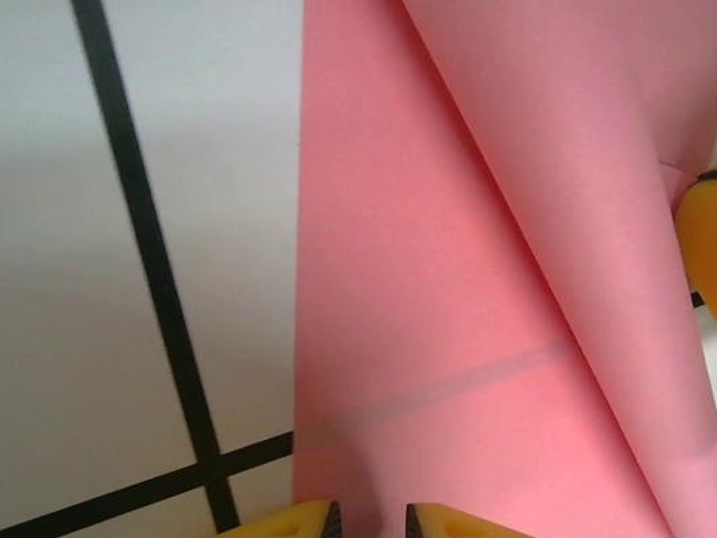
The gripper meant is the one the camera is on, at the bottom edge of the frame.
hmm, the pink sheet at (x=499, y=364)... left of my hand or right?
right
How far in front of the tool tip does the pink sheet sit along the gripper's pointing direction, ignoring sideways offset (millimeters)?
22 mm
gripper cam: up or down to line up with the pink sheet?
up
